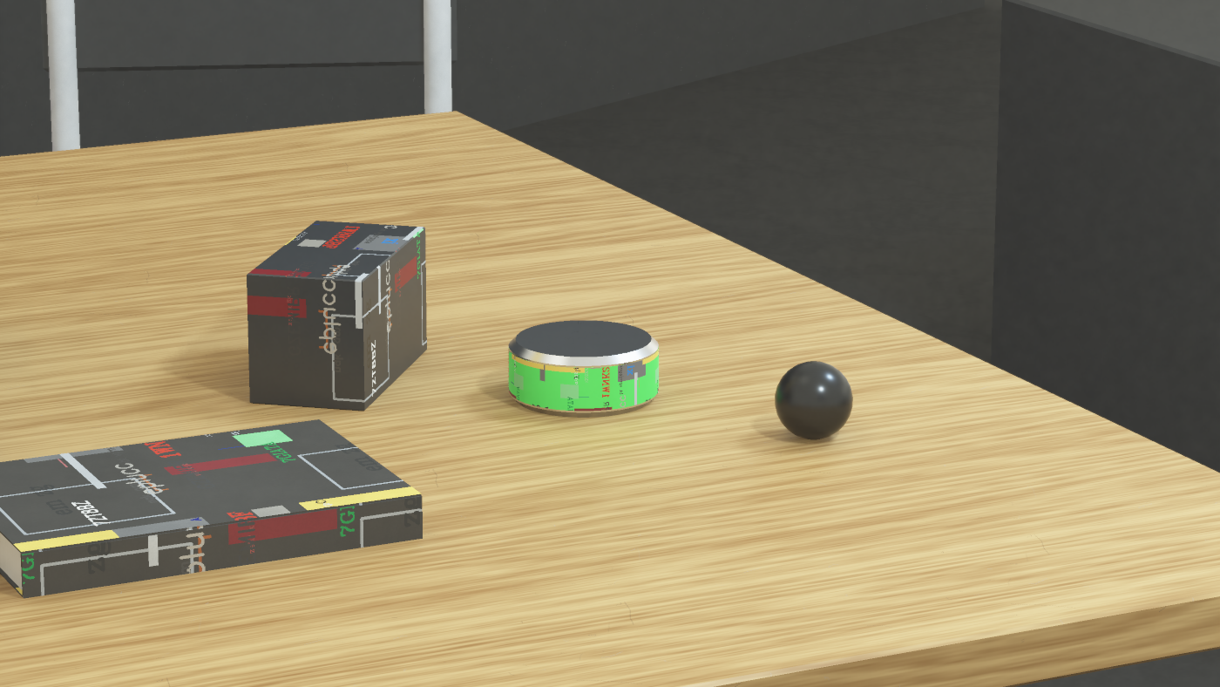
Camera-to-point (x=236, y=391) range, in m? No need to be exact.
Close to 2.1 m.
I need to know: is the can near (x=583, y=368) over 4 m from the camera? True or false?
False
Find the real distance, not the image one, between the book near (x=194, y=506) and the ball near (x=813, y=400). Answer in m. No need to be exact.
They're about 0.4 m apart.
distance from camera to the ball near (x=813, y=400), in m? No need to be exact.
Its depth is about 2.0 m.
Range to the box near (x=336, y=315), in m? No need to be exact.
It's 2.0 m away.
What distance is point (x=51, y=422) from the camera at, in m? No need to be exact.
That's 2.0 m.
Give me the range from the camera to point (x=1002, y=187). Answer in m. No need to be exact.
That's 4.5 m.
